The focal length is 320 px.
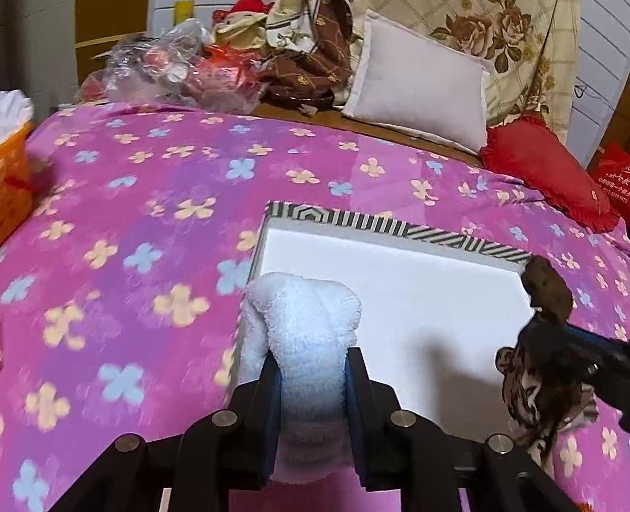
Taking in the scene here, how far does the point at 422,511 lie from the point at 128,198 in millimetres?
408

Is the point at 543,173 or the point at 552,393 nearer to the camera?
the point at 552,393

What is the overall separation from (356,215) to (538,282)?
211 millimetres

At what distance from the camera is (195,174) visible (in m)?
0.400

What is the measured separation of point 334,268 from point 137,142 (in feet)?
1.291

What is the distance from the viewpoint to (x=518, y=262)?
13.79 inches

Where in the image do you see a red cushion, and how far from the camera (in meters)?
(546, 175), 0.603 meters

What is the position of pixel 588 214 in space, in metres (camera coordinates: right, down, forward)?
(0.643, -0.111, 0.551)

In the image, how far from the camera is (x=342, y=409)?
0.337 feet

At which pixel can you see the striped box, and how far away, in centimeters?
(368, 225), 32.9 centimeters

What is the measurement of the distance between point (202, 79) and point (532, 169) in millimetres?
801

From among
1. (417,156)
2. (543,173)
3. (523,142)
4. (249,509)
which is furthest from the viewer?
(523,142)

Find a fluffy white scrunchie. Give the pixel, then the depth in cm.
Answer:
(303, 322), 10.8 cm

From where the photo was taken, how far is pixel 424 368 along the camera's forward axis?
0.811ft

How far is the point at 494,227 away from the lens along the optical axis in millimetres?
439

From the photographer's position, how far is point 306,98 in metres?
0.712

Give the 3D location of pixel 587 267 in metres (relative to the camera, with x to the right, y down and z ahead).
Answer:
(0.496, 0.011, 0.430)

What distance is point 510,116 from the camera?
811 mm

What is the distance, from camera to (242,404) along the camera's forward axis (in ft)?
0.278

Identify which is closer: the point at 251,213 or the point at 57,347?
the point at 57,347

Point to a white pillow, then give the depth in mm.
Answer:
[421, 86], 724 mm
